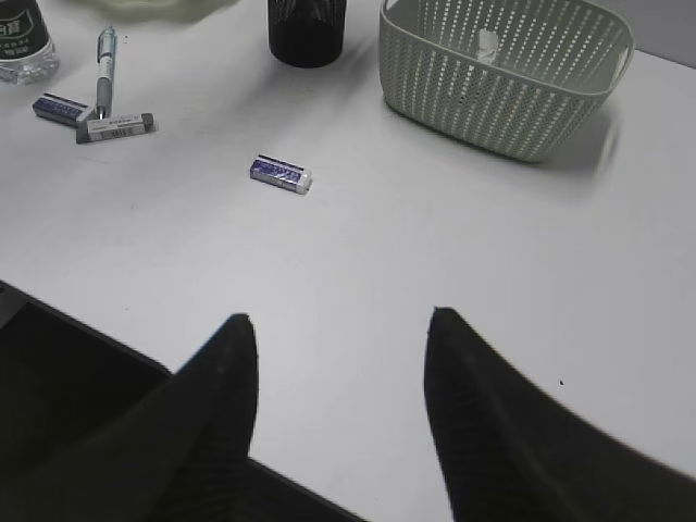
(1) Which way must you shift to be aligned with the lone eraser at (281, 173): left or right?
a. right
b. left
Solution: b
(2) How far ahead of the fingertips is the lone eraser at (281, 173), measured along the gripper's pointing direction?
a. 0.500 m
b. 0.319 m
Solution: b
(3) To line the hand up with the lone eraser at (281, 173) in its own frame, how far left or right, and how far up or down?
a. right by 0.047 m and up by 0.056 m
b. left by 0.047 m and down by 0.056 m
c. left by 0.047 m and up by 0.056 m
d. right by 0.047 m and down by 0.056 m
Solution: b
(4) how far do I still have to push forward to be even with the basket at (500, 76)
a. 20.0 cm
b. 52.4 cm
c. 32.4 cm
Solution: c
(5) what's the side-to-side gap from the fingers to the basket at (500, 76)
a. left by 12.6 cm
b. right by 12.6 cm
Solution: b
